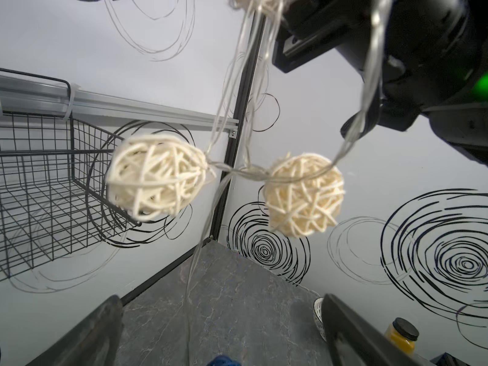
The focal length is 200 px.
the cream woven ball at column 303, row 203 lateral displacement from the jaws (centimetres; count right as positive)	3.1
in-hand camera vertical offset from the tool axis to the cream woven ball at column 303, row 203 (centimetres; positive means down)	-4.7
